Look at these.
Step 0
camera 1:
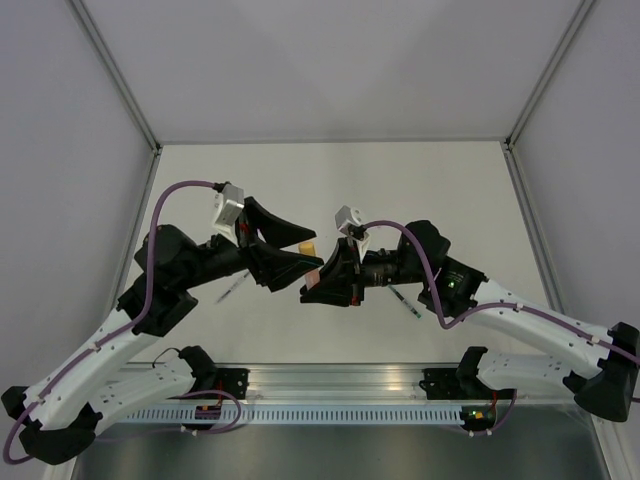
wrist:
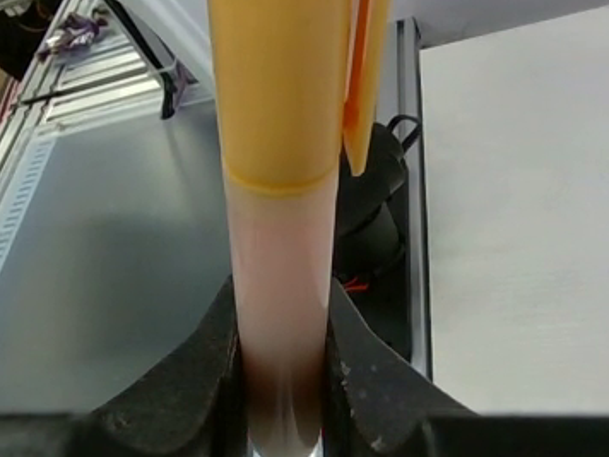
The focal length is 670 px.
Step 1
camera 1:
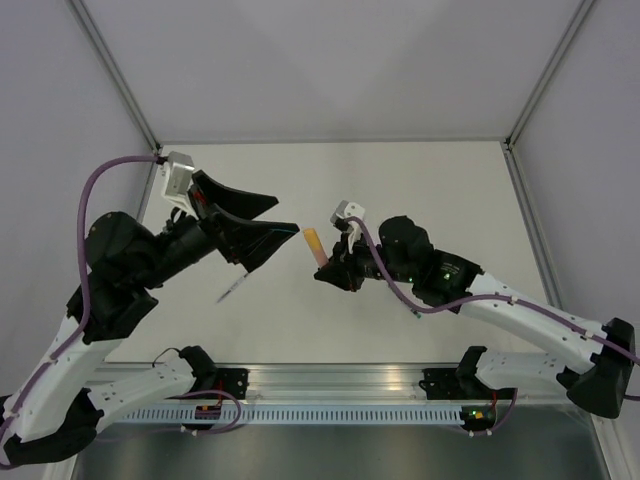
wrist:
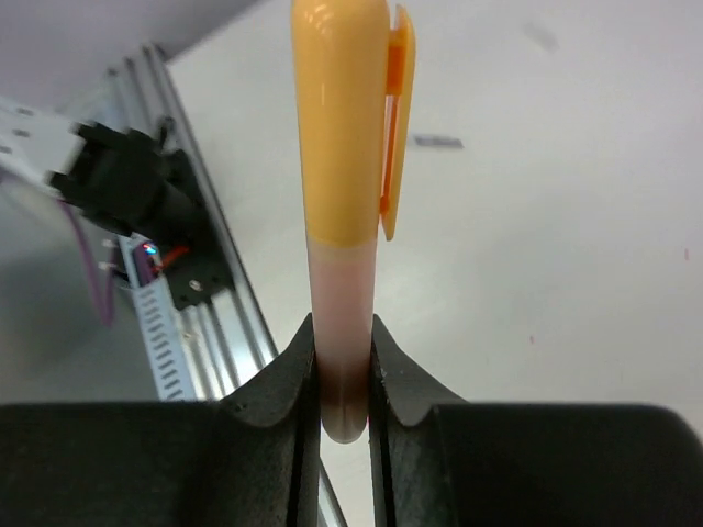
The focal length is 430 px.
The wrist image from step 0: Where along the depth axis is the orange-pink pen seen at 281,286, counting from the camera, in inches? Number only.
3.7
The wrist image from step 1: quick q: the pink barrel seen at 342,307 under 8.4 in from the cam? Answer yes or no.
Yes
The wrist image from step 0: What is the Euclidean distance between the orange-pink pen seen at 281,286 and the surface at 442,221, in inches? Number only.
19.0
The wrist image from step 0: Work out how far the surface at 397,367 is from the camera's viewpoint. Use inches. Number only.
3.8
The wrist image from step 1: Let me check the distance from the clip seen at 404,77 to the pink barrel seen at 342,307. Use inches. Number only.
1.9
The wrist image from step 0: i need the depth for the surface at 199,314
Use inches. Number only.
23.6
